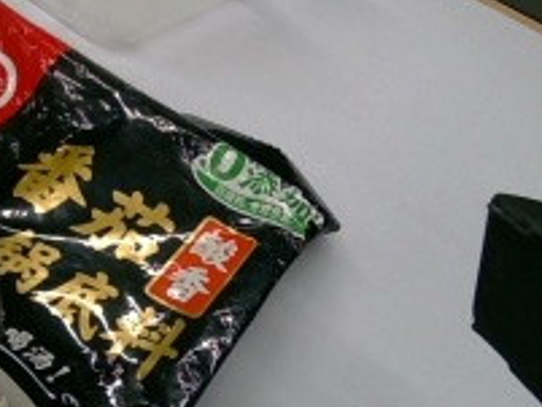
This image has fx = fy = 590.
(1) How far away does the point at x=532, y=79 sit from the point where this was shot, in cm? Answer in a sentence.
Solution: The estimated depth of the point at x=532, y=79 from the camera is 36.1 centimeters.
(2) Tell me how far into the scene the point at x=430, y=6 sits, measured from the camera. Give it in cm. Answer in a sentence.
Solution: The point at x=430, y=6 appears at a camera distance of 38.7 centimeters.
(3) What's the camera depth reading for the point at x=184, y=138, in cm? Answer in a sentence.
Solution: The distance between the lens and the point at x=184, y=138 is 17.9 centimeters.
